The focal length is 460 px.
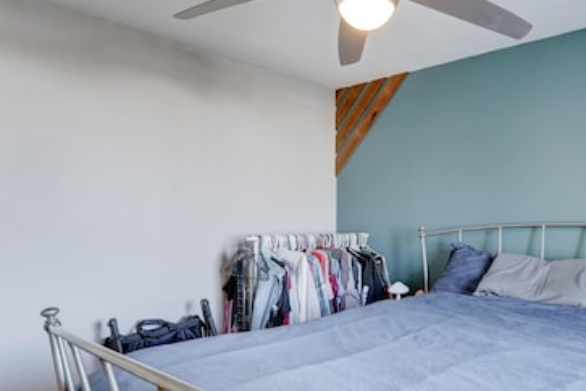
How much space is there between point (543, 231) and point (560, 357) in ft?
4.74

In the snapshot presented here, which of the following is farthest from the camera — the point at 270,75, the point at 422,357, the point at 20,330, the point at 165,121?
the point at 270,75

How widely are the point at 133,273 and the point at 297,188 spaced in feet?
4.82

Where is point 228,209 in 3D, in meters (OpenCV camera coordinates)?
(-0.44, 0.10, 3.42)

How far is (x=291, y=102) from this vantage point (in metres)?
3.88

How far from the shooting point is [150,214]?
3.05 m

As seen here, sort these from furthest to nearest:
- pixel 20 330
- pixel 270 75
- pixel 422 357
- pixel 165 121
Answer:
pixel 270 75
pixel 165 121
pixel 20 330
pixel 422 357

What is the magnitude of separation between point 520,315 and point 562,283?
1.21 feet

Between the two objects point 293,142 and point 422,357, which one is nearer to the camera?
point 422,357

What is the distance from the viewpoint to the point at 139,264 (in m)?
2.98

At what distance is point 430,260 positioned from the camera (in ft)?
11.3

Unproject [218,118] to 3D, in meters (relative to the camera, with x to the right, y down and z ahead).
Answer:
(-0.49, -0.53, 3.41)

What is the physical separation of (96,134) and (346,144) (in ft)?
6.58

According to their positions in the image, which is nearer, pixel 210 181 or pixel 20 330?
pixel 20 330

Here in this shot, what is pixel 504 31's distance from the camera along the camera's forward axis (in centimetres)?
177

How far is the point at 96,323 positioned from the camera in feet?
9.17

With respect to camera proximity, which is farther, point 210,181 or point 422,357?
point 210,181

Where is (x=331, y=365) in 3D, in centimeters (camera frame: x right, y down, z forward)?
(14, 58, 154)

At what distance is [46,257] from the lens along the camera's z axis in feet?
8.71

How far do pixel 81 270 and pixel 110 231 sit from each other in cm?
26

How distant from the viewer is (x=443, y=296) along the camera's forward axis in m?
2.66

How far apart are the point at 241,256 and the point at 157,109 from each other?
108cm

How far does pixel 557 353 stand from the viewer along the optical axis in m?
1.56
